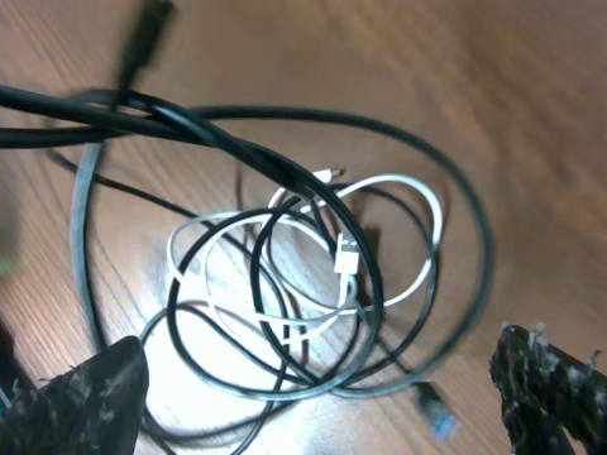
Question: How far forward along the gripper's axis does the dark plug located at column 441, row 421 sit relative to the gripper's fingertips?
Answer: 118 mm

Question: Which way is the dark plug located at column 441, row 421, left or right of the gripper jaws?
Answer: right

